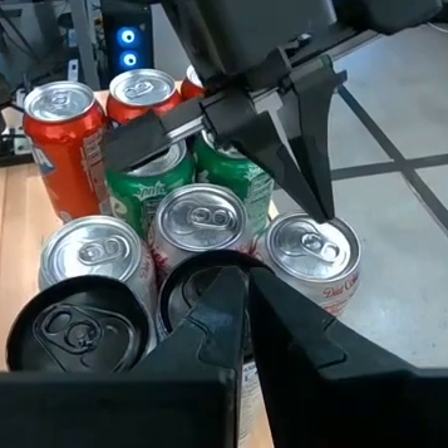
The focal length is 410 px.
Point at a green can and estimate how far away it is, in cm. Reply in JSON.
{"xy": [139, 186], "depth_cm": 27.0}
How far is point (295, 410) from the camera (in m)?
0.068
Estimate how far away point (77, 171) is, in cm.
33.6
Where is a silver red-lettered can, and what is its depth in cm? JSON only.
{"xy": [310, 251], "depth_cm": 23.1}
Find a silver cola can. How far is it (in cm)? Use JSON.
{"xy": [201, 224], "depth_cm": 24.3}
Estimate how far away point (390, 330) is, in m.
1.421
